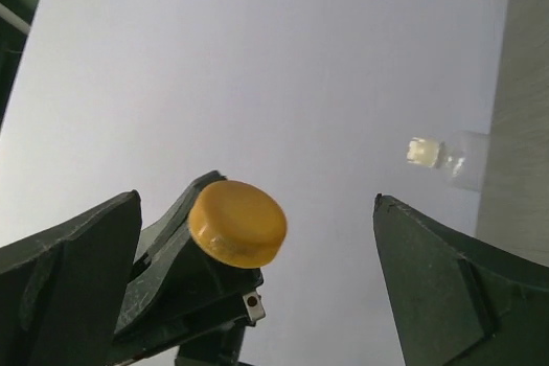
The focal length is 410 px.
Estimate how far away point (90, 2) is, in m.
0.878
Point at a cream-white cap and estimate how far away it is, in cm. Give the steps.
Position in the image: (424, 152)
Endpoints: (409, 149), (439, 155)
Apparent size = sqrt((439 - 409)^2 + (155 - 149)^2) = 31 px
Real size ≈ 3.3 cm
Distance from the camera = focal length * real size / apparent size = 410 * 3.3 / 31 = 43.6 cm
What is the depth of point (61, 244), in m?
0.096
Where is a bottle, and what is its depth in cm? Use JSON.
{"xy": [471, 157], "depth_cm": 45.1}
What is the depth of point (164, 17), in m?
0.859
